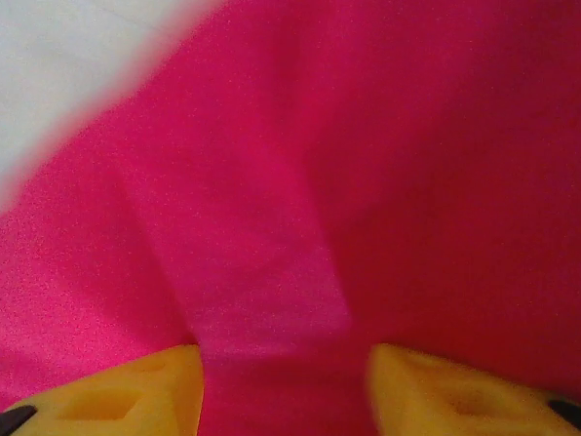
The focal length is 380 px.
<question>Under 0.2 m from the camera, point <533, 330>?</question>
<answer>yes</answer>
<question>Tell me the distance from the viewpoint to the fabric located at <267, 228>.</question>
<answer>0.096 m</answer>
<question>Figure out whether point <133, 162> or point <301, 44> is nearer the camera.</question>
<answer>point <301, 44></answer>
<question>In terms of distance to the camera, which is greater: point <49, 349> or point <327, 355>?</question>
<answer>point <49, 349></answer>
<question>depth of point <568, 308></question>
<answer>0.073 m</answer>
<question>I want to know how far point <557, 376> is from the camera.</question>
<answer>0.072 m</answer>
